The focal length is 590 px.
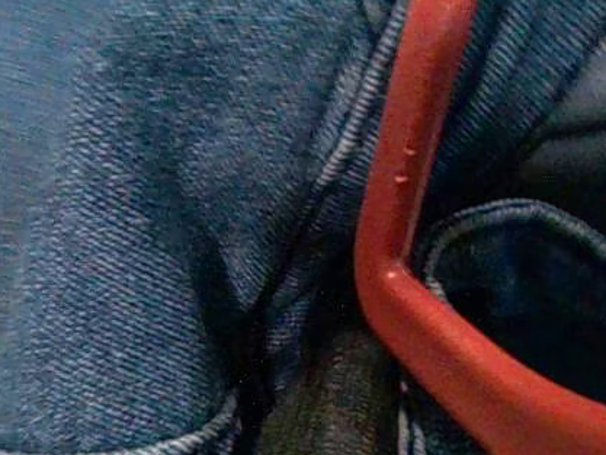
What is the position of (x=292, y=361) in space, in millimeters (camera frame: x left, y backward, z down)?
(1, -83, 19)

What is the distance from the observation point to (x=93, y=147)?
6.8 cm

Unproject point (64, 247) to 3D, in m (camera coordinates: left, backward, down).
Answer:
(0.027, -0.069, 0.002)

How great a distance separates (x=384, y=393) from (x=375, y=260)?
1.6 centimetres

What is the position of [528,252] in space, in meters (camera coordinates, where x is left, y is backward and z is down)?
(-0.031, -0.081, 0.003)

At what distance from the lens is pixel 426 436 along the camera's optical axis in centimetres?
6.2

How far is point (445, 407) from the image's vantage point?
0.060 m

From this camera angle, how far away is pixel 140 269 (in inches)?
2.75

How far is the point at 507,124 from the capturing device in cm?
8.0

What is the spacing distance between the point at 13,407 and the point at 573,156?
0.251 ft

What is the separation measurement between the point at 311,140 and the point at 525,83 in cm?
3.1

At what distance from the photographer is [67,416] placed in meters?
0.067

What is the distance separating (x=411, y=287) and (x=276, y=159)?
0.074 feet

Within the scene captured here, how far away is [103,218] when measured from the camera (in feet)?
0.225

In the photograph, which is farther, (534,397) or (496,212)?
(496,212)

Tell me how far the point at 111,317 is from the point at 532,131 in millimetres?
58

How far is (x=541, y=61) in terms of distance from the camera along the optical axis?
0.253ft

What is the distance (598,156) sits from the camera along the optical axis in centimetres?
7.9
